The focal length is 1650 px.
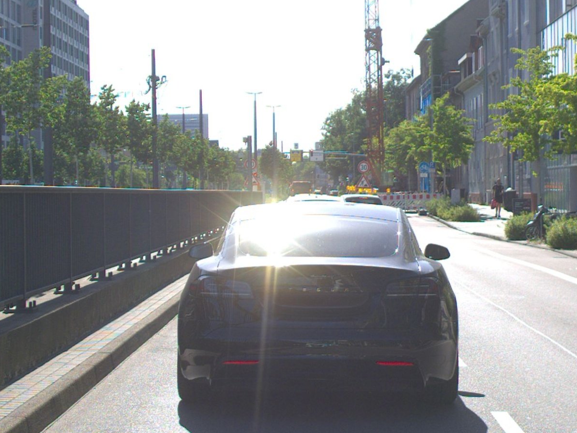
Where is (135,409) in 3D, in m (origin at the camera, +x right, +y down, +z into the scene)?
(-1.06, 1.33, 11.51)

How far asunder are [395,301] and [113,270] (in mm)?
7893

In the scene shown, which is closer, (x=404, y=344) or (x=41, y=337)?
(x=404, y=344)

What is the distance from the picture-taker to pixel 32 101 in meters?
53.9

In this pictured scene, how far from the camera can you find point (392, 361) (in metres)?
10.4

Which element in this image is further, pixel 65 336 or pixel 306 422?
pixel 65 336

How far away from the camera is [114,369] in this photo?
43.5 feet

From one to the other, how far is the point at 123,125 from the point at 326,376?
212ft

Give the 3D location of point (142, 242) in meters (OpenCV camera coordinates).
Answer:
(-1.81, 0.33, 20.55)

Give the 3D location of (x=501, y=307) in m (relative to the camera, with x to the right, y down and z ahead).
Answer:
(2.77, 1.18, 21.44)

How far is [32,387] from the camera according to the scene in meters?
11.6

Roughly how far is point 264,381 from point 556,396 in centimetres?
301

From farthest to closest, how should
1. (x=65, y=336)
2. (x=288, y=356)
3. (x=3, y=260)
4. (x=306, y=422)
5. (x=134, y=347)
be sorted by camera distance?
(x=134, y=347) → (x=65, y=336) → (x=3, y=260) → (x=306, y=422) → (x=288, y=356)

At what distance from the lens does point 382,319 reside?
34.2ft

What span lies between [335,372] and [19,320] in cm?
348

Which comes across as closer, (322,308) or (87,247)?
(322,308)

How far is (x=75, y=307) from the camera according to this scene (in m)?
14.1

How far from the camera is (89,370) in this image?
12.6m

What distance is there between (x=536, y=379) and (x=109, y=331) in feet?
14.9

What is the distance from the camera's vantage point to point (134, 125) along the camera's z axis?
247 ft

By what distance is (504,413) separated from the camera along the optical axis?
11451 millimetres

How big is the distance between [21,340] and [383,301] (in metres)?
2.81

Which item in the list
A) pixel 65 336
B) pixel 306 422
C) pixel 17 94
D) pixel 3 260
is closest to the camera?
pixel 306 422
